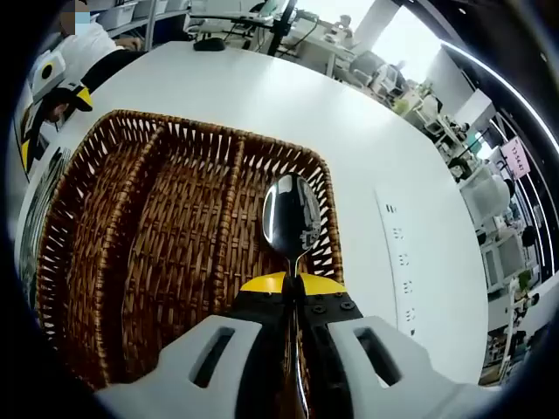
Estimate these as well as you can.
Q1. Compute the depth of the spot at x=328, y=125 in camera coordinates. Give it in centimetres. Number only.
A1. 31.8

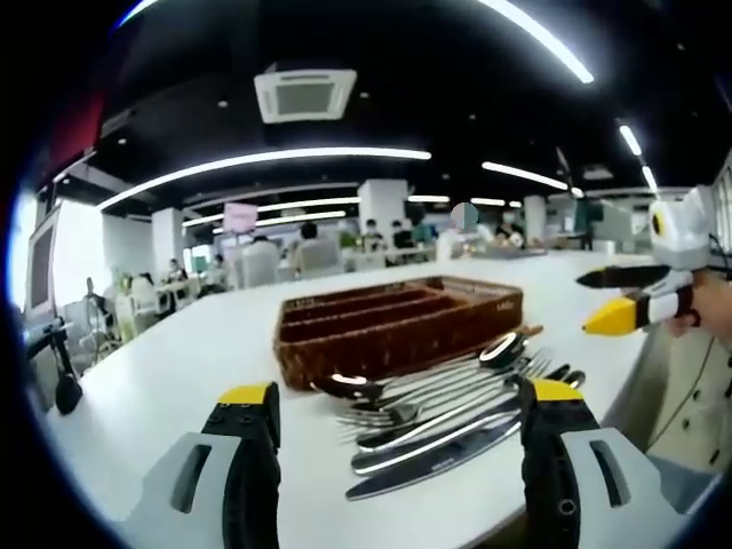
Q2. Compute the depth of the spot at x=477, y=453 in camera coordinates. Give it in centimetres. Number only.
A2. 11.9

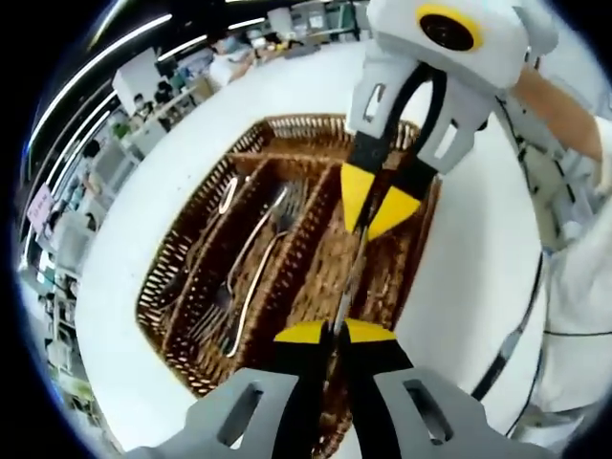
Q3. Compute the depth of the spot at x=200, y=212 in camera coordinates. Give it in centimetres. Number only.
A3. 23.3

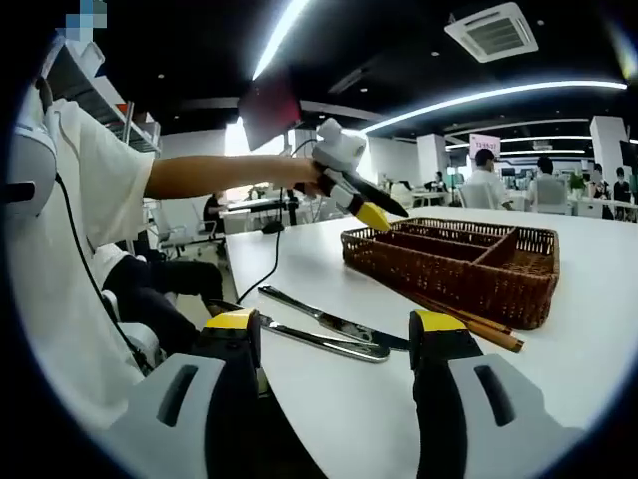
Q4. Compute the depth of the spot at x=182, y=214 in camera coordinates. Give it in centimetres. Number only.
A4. 320.4

